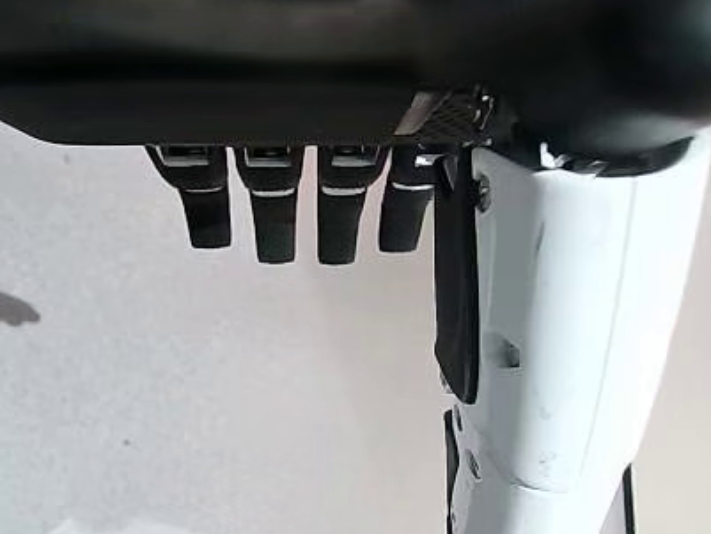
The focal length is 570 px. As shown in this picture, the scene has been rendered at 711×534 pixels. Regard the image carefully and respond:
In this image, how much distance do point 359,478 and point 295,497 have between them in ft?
0.43

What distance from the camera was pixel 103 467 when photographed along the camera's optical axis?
0.61 m

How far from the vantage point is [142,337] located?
668 mm

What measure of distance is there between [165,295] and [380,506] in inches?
19.38

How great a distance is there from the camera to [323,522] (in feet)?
2.69

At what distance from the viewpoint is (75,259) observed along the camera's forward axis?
62.7 cm

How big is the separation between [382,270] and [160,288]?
432 millimetres

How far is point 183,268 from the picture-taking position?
72.7cm

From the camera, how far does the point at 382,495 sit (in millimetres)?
918

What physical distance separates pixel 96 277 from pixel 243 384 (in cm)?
24.1

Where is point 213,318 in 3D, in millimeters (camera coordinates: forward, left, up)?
(746, 189, -69)

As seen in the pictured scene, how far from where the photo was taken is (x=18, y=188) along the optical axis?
601 millimetres

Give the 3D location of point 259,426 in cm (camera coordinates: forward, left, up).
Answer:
(76.9, 13.3, -22.0)

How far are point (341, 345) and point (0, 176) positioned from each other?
20.69 inches

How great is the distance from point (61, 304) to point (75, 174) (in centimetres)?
15.3

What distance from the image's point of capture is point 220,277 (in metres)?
0.77

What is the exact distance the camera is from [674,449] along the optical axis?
55.19 inches

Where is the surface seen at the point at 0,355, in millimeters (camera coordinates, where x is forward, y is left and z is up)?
(553, 359, -90)
